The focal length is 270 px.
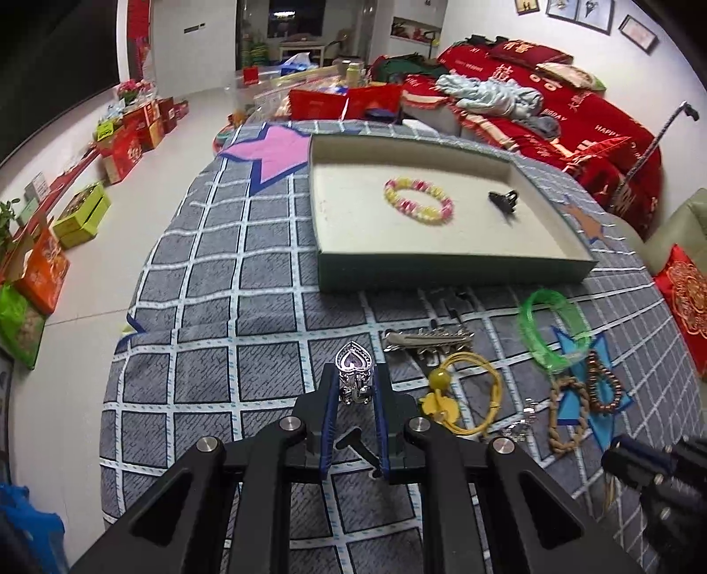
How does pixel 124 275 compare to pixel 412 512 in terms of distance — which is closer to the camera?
pixel 412 512

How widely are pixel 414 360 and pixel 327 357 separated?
0.175 ft

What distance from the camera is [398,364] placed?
0.525ft

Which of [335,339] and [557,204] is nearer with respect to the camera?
[335,339]

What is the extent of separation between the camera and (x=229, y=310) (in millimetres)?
167

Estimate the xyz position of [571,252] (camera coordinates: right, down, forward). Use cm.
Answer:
(25.5, -6.0, 24.7)

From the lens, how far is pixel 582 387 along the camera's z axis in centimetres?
15.4

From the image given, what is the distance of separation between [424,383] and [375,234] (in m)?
0.129

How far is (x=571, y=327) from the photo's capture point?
0.193 meters

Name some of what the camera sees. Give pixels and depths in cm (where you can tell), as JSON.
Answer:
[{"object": "beaded bracelet", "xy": [419, 201]}, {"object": "silver heart clip", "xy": [354, 371], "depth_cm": 13.0}, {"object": "bench", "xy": [221, 309], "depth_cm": 16.7}]

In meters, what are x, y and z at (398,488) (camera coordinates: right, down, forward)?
(0.022, 0.097, 0.117)

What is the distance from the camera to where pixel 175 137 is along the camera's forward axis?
170.0cm

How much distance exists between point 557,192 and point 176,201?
156.4 centimetres

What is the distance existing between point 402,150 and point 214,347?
30.4cm

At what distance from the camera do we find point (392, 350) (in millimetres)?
165

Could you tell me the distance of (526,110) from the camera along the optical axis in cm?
111.4

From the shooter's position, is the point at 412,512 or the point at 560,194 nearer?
the point at 412,512

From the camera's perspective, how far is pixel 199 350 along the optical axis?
147 mm
